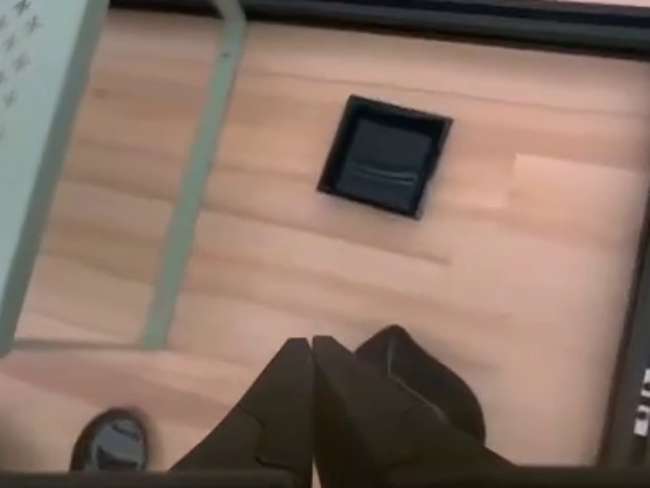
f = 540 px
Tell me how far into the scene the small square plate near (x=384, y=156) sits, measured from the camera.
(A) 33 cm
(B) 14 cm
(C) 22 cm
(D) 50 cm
A
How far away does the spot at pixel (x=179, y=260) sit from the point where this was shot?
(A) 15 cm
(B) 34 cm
B
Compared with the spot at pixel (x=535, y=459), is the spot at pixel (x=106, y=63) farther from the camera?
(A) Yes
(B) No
A
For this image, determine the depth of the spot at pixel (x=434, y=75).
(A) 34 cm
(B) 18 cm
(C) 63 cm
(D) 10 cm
A
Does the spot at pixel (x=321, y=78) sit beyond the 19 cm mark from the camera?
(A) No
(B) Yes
B
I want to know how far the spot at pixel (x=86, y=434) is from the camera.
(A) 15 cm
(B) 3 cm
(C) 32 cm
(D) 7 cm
C
